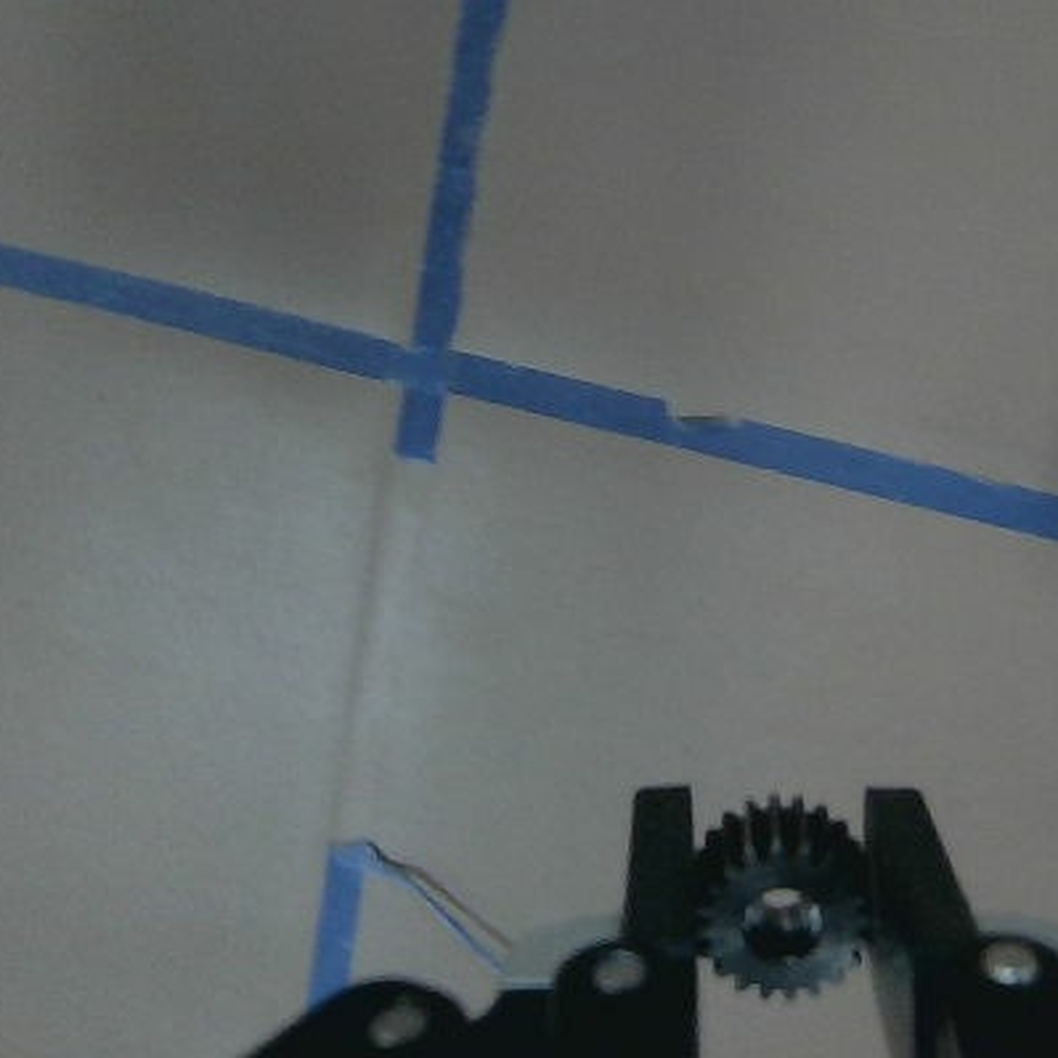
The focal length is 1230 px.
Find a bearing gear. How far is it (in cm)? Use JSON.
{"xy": [783, 913], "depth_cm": 14.4}
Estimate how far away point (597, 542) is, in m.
0.281
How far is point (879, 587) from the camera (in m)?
0.274
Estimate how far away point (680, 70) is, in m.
0.255
